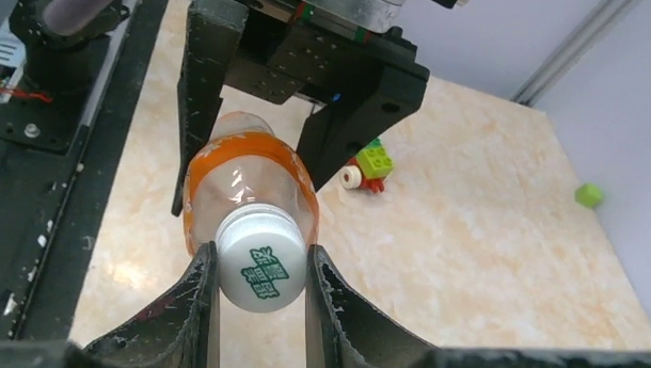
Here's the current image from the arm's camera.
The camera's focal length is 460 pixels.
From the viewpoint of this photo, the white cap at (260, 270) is 13.6 cm away.
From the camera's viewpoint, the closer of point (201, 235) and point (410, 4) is point (201, 235).
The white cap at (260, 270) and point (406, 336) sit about 6.2 cm from each other.
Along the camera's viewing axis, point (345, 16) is 13.5 cm out.
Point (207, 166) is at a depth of 17.9 cm.
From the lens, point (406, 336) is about 8.4 cm away.
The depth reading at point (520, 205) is 70.0 cm.
